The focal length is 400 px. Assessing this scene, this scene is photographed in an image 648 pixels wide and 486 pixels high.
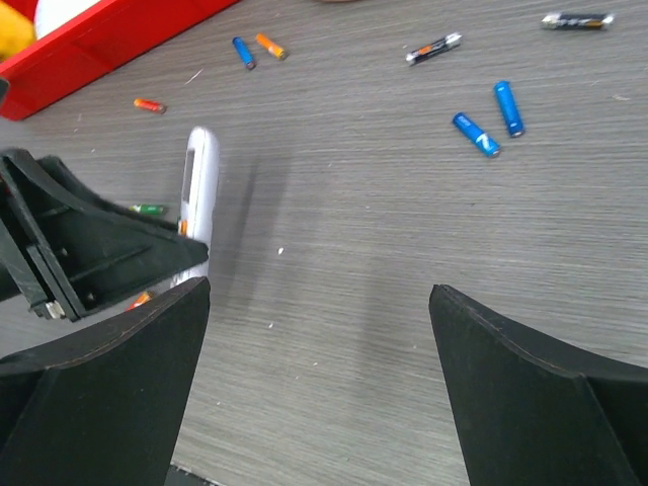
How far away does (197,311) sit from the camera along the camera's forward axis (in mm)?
138

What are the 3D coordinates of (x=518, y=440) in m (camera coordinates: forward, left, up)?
(0.082, -0.041, -0.042)

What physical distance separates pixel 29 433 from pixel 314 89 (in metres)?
0.346

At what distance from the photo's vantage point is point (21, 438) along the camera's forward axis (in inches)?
2.39

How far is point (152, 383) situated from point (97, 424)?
24mm

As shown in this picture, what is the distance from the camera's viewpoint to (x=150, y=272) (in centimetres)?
25.0

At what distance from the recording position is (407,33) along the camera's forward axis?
1.102 feet

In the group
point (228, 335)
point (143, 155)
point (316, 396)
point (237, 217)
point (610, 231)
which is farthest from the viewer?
point (143, 155)

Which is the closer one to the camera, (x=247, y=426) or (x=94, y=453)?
(x=94, y=453)

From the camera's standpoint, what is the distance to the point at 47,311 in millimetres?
223

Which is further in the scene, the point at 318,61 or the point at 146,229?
the point at 318,61

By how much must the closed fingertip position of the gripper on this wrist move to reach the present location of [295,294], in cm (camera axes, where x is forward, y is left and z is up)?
(16.9, 2.2, -2.3)

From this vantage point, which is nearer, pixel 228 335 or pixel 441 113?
pixel 441 113

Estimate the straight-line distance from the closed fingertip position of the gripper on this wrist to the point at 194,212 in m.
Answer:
0.144

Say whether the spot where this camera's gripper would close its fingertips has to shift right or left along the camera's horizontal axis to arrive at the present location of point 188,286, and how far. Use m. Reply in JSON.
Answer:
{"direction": "left", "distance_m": 0.044}

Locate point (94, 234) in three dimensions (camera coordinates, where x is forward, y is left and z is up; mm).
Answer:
(233, 136, 5)

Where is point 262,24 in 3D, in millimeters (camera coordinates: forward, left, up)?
(408, 65, 226)

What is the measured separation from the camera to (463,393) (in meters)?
0.114

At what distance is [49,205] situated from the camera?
220 millimetres

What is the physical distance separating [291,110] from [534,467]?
0.340 m

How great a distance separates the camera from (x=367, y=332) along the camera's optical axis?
28.8 cm

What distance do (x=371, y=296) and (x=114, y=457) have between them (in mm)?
223

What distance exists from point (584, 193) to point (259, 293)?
247 millimetres

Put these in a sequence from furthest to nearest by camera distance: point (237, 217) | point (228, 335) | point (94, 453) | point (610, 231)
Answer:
point (237, 217) → point (228, 335) → point (610, 231) → point (94, 453)

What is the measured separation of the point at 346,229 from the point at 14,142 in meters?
0.526

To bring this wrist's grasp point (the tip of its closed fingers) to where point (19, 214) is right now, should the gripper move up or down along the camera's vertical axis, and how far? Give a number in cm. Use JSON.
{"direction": "up", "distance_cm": 3.4}

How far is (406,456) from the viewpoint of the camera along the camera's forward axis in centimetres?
25.8
